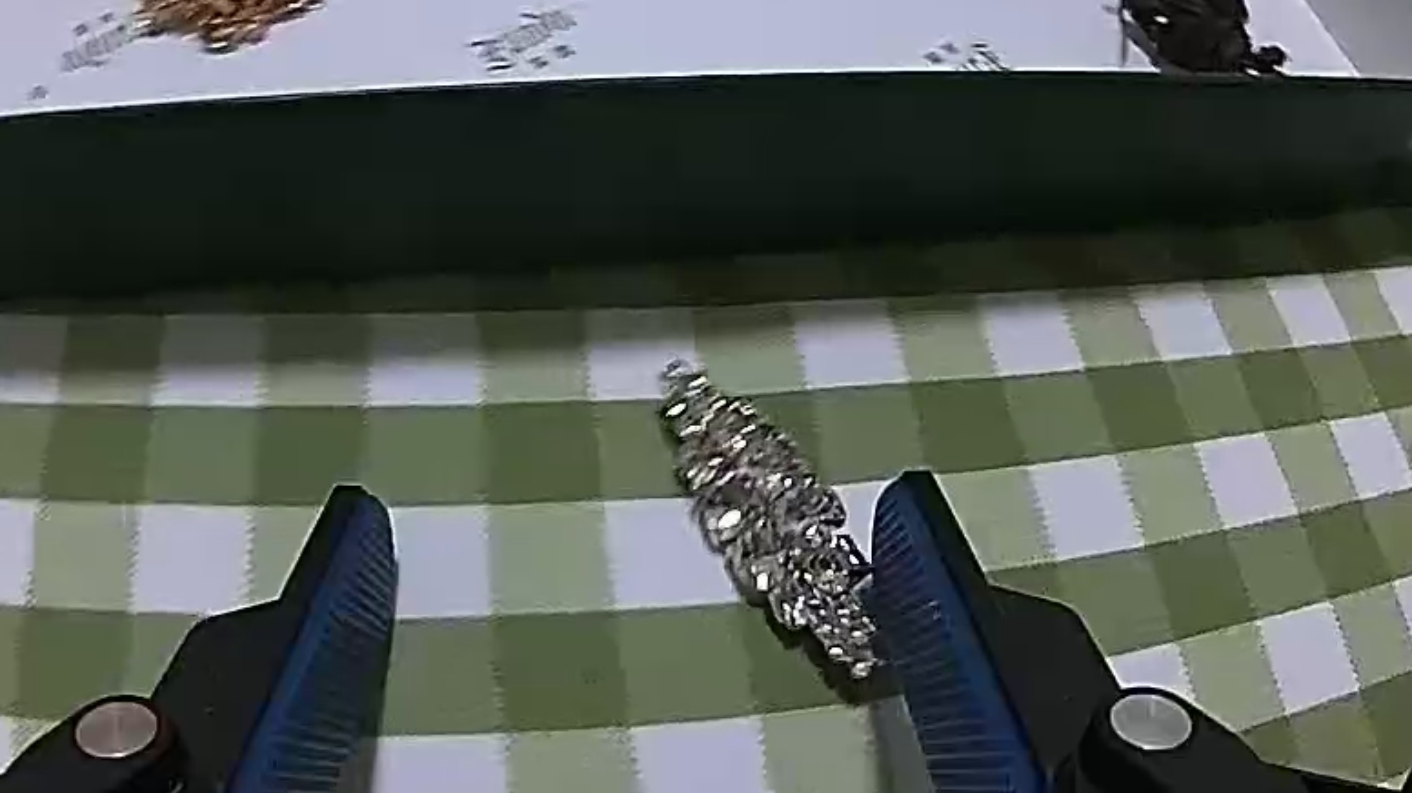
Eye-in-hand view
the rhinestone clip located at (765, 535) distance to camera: 13 cm
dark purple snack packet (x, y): not visible
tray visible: yes
